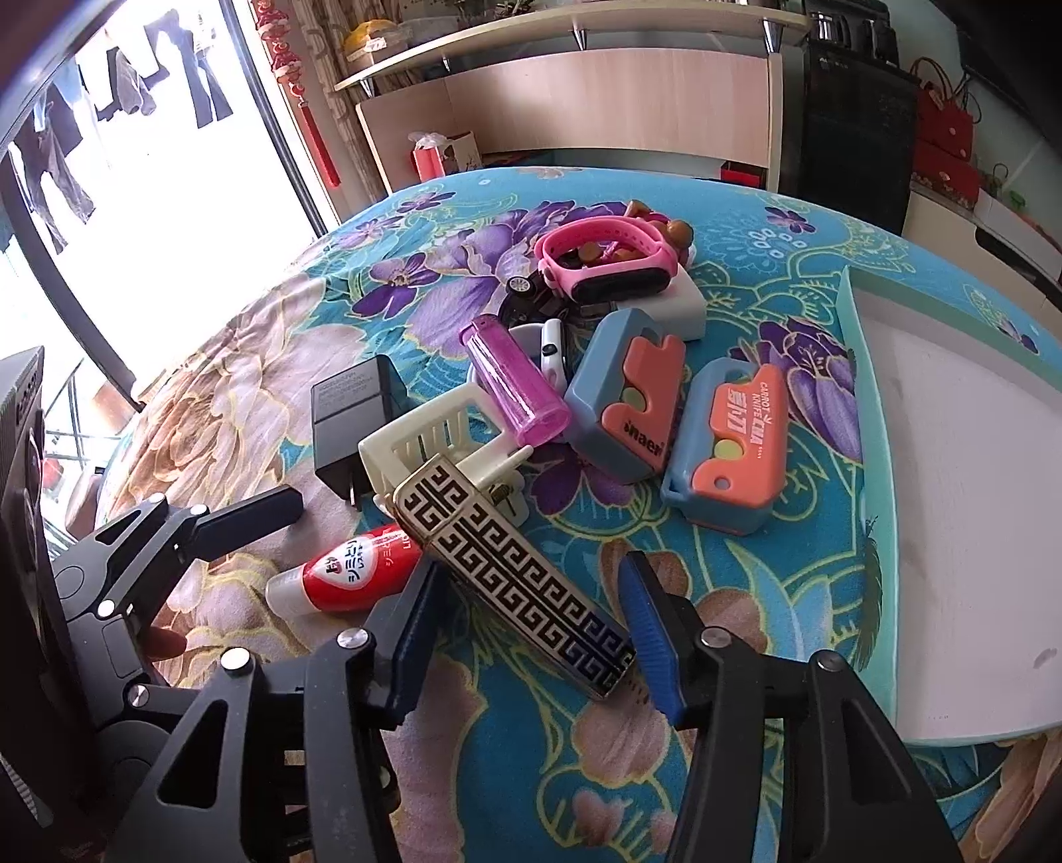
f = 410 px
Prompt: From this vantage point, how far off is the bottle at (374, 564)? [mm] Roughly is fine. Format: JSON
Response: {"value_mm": 126}

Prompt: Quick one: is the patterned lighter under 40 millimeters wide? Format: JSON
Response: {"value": true}

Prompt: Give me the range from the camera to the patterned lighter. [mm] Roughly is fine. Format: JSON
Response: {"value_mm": 104}

